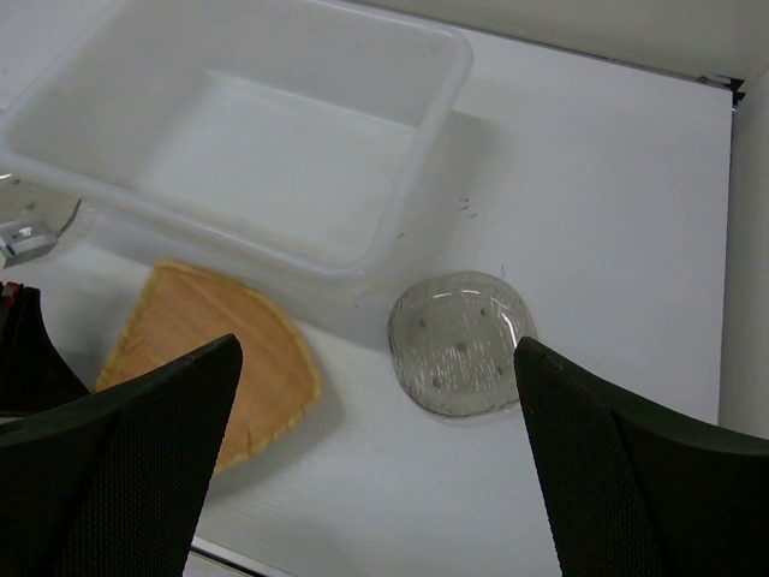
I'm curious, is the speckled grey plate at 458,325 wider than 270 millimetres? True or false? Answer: false
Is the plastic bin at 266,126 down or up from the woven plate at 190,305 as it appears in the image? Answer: up
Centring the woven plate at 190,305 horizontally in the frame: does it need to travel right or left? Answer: right
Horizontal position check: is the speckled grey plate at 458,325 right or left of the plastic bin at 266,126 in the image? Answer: right
